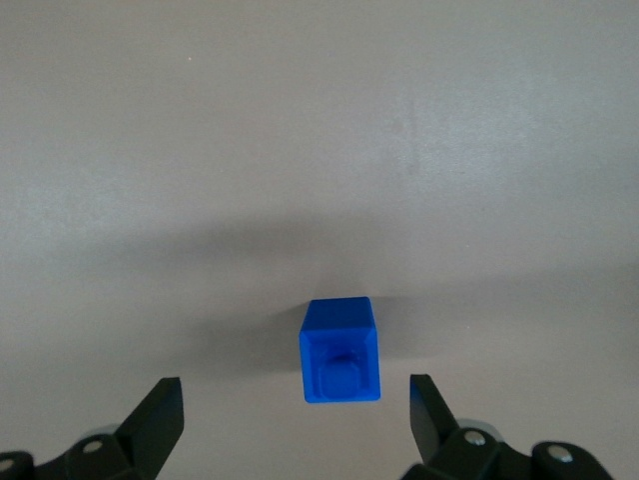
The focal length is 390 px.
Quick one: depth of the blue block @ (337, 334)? Approx. 229 millimetres.
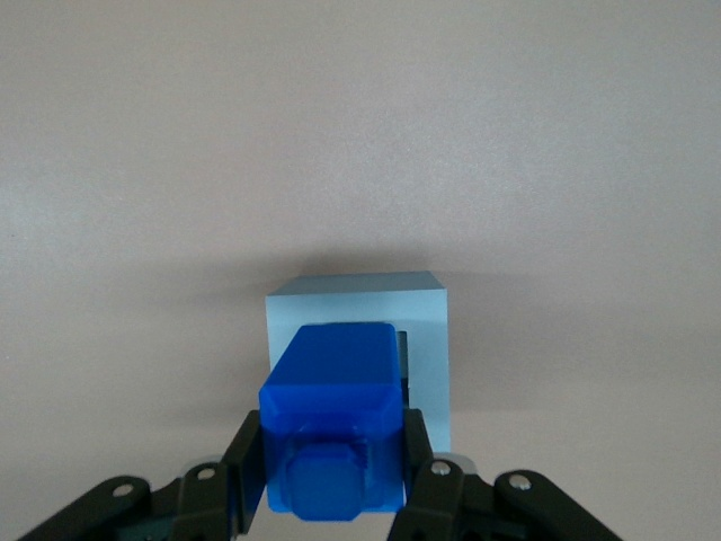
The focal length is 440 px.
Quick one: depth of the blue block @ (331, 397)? Approx. 142 millimetres.
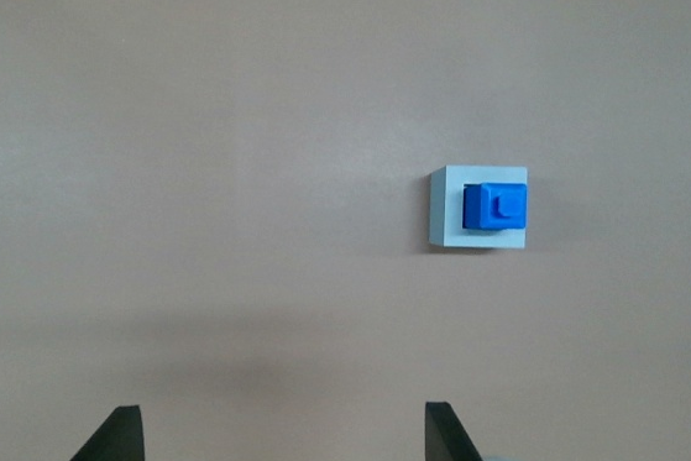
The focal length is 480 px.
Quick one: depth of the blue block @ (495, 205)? Approx. 469 millimetres.
